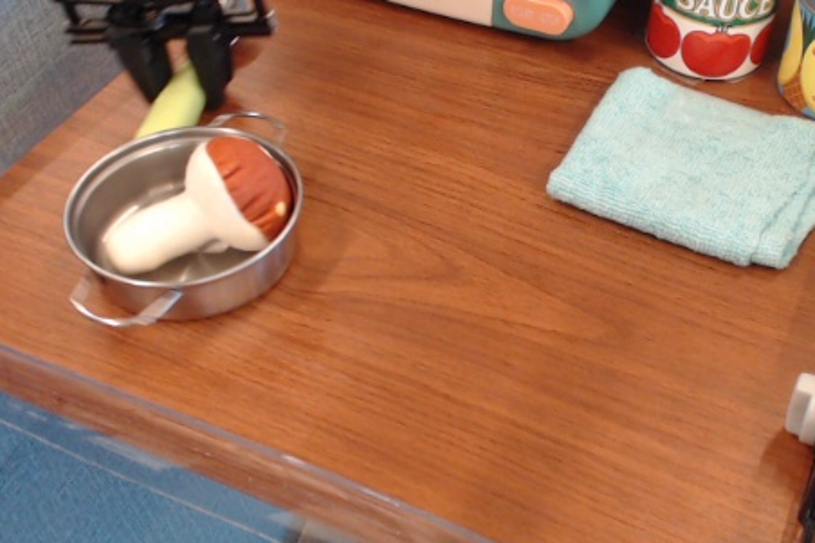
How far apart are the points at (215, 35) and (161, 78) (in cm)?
5.1
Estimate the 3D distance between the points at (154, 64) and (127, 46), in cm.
2.2
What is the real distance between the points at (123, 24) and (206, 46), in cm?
4.1
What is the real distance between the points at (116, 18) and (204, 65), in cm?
4.6
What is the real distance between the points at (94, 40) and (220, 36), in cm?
6.3
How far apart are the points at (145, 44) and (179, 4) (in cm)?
3.1
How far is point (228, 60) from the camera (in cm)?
56.5
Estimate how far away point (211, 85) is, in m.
0.549
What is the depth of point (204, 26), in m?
0.526
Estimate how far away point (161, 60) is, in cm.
56.2
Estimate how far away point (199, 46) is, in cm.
53.0
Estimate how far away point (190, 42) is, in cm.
52.8
